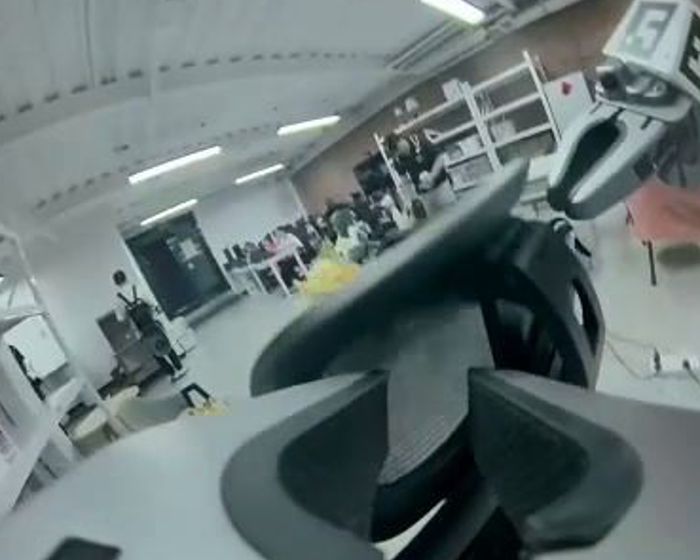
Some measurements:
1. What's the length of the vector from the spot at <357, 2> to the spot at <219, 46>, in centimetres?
140.3
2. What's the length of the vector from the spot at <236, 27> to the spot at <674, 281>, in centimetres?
384.7
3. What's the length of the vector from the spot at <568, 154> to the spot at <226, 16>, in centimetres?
277.5
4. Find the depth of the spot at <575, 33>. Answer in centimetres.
222.7
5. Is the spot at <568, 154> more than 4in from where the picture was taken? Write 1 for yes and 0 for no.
1
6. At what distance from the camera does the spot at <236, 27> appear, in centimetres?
191.2
